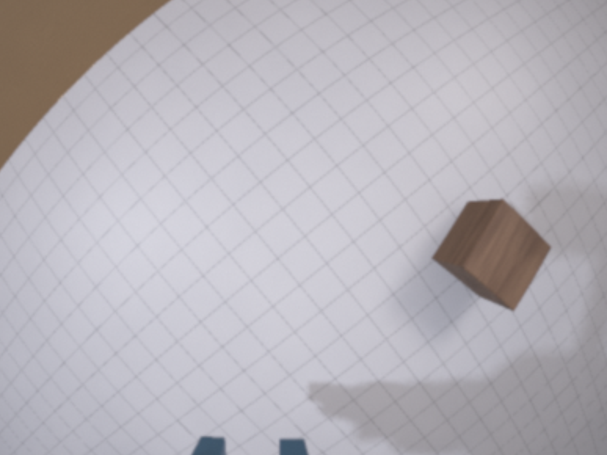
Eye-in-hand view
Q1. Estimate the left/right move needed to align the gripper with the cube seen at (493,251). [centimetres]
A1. 11.0 centimetres right, roughly.

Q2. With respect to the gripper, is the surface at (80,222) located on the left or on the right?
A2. That's left.

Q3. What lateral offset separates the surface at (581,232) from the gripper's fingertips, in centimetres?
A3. Something like 21.0 centimetres right.

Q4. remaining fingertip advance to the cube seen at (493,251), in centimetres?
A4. Something like 3.4 centimetres.

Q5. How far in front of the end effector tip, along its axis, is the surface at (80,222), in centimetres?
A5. 7.6 centimetres more.

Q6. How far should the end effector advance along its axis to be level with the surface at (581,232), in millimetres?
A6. Roughly 73 millimetres ahead of the tips.

